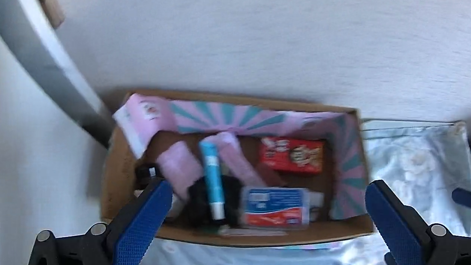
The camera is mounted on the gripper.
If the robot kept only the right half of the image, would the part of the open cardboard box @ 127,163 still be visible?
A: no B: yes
A: no
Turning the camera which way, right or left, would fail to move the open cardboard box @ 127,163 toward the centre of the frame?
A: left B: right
B: right
